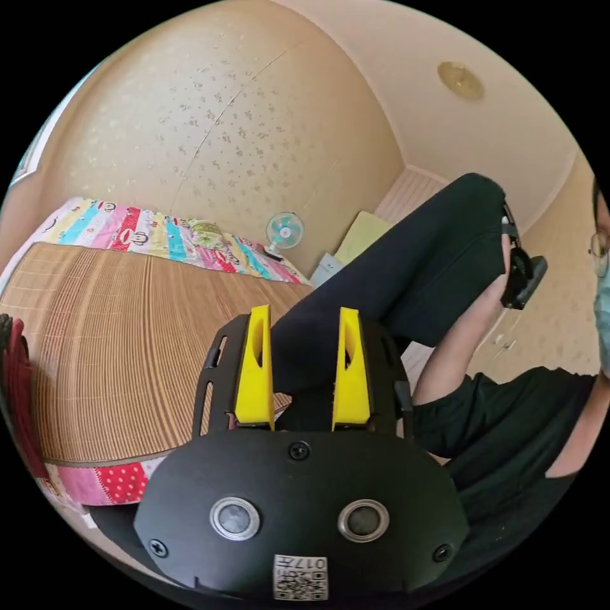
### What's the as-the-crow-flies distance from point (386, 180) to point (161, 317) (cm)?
Looks like 456.4 cm.

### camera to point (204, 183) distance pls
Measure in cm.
I'd estimate 160.5 cm.

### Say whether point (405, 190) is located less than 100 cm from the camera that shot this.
No.

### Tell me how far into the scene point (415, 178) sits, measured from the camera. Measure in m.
Its depth is about 2.894 m.

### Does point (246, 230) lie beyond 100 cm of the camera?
Yes.

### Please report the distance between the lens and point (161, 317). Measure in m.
The depth is 0.653 m.

